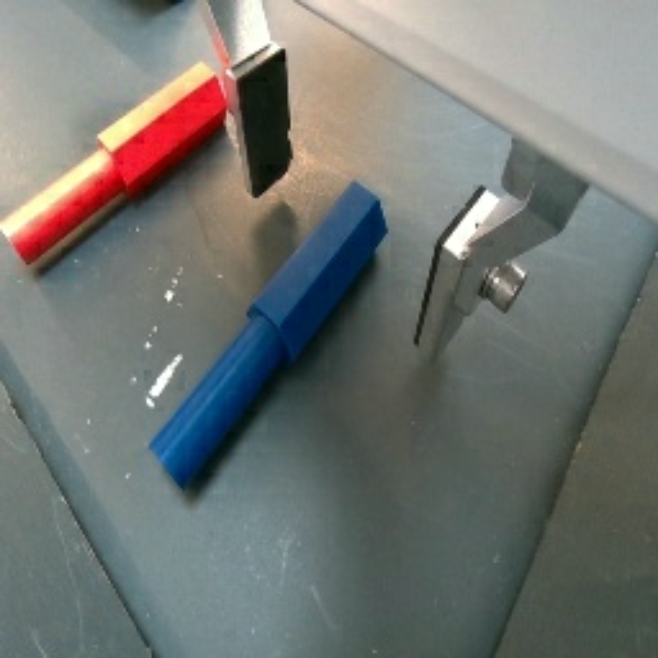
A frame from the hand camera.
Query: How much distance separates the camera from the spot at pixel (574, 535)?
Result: 10.4 cm
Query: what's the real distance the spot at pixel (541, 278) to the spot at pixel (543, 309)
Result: 1.1 cm
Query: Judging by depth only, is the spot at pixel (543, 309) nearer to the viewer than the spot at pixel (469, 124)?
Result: yes
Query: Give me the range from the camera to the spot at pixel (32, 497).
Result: 11.1 cm
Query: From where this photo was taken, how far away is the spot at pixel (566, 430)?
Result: 13.1 cm
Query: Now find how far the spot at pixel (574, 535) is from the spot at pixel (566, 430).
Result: 3.4 cm
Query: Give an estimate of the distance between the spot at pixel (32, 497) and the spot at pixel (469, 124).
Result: 20.7 cm
